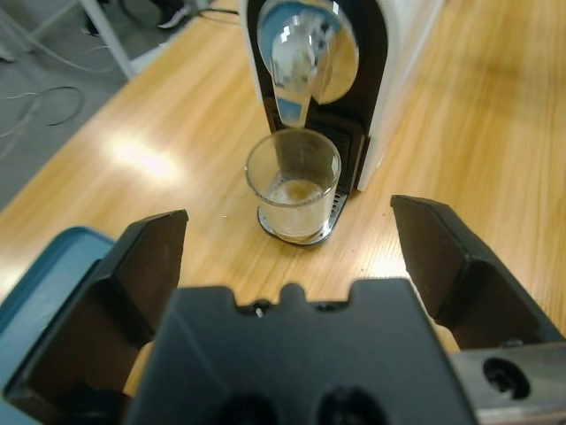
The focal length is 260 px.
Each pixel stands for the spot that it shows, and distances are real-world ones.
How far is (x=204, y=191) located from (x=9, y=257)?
24.8cm

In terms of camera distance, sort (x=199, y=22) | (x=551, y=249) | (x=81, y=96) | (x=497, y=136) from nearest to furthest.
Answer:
(x=551, y=249), (x=497, y=136), (x=199, y=22), (x=81, y=96)

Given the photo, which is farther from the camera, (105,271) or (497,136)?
(497,136)

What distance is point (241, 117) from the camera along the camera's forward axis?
373 millimetres

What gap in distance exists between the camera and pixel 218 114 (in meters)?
0.379

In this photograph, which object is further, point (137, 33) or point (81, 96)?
point (137, 33)

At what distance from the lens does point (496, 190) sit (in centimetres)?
29.2

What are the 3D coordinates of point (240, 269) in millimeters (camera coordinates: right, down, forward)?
(-52, 42, 279)

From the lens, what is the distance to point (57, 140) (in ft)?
4.769

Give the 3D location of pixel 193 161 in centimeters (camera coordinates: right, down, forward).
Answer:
(-12.6, -9.0, 34.6)

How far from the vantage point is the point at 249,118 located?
371 millimetres

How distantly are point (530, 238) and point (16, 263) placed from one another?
0.574 meters

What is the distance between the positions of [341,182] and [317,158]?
0.053 m

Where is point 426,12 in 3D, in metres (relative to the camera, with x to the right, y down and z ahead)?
(0.096, -0.151, 0.180)

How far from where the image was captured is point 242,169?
334 millimetres

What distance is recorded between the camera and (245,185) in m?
0.324

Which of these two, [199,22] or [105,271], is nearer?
[105,271]

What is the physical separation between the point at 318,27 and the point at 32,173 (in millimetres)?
1873

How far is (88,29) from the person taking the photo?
1.848 meters

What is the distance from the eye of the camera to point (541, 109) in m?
0.334

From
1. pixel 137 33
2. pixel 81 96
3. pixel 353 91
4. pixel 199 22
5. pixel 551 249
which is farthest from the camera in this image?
pixel 137 33

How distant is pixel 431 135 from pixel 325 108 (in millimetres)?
210

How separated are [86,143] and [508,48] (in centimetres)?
64.7
